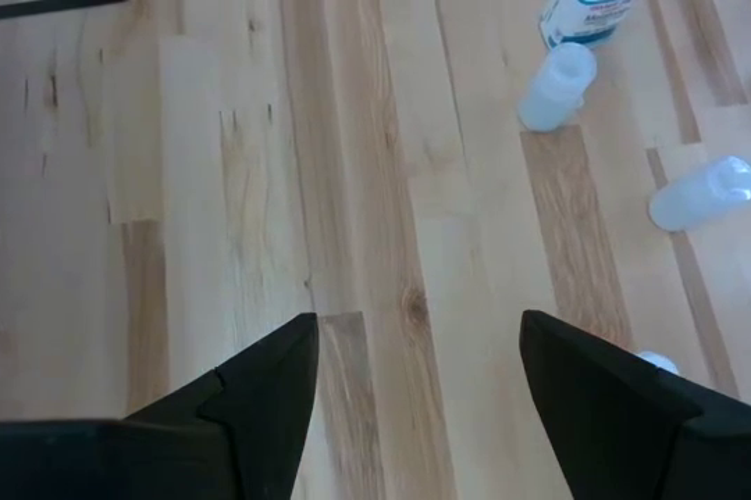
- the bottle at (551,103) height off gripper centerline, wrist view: Up: 0.049 metres.
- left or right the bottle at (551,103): Right.
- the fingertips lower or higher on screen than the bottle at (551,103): Lower.
